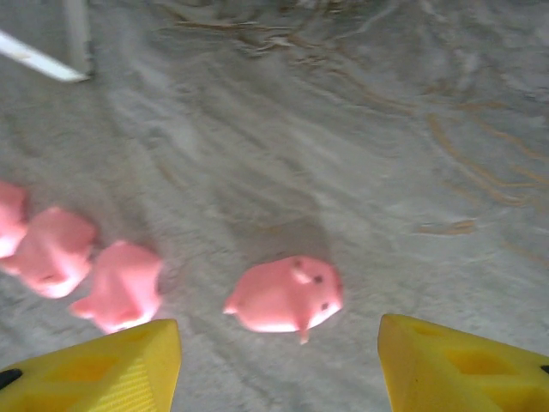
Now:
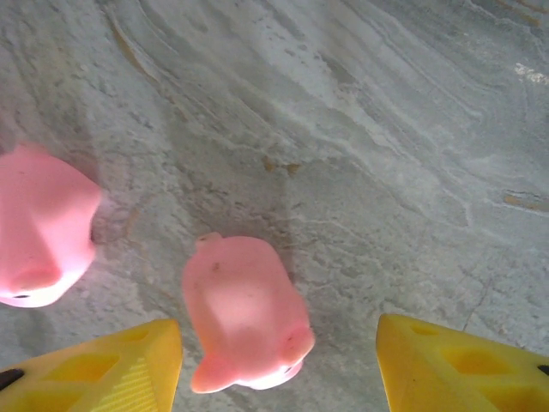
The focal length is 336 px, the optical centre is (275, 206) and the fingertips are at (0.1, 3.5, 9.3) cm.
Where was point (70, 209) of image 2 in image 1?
[144, 273]
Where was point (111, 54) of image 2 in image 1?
[158, 177]
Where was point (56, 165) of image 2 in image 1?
[134, 247]
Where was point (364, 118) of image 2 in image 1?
[313, 190]
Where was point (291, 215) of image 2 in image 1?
[276, 260]
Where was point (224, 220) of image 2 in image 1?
[235, 268]
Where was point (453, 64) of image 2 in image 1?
[362, 148]
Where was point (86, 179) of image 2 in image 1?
[151, 254]
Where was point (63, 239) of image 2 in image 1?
[141, 292]
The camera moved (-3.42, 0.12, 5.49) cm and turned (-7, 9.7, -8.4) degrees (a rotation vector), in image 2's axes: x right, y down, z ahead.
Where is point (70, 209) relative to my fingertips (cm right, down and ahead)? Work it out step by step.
In image 1: (144, 273)
Lens distortion: small
Corrected for the turn = (144, 273) rotated by (7, -9.7, 8.4) degrees = (69, 210)
Disparity in x = 69 - 70 = -1 px, too small to triangulate
Depth ~ 9.1 cm
Right of the camera = (x - centre x) * depth / focal length = (70 - 275) * 9.1 / 336 = -5.6 cm
Down from the camera = (y - centre y) * depth / focal length = (209 - 206) * 9.1 / 336 = 0.1 cm
From the fingertips = (right, down, depth) - fingertips = (-5.6, 0.1, 9.1) - (0.1, 3.5, 9.3) = (-5.7, -3.4, -0.2) cm
Would the fingertips close on that exact spot? no
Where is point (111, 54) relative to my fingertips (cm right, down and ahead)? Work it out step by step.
In image 1: (158, 177)
Lens distortion: small
Corrected for the turn = (158, 177) rotated by (7, -9.7, 8.4) degrees = (96, 108)
Disparity in y = 108 - 54 = 54 px
Pixels from centre = 108 - 206 = -98 px
Depth = (focal length * move down - pixels from centre * move ahead) / disparity = (336 * 0.12 - (-98) * 5.49) / 54 = (40.32 - (-538.02)) / 54 = 578.34 / 54 = 10.7 cm
Right of the camera = (x - centre x) * depth / focal length = (111 - 275) * 10.7 / 336 = -5.2 cm
Down from the camera = (y - centre y) * depth / focal length = (54 - 206) * 10.7 / 336 = -4.8 cm
From the fingertips = (right, down, depth) - fingertips = (-5.2, -4.8, 10.7) - (0.1, 3.5, 9.3) = (-5.3, -8.3, 1.4) cm
Would the fingertips close on that exact spot? no
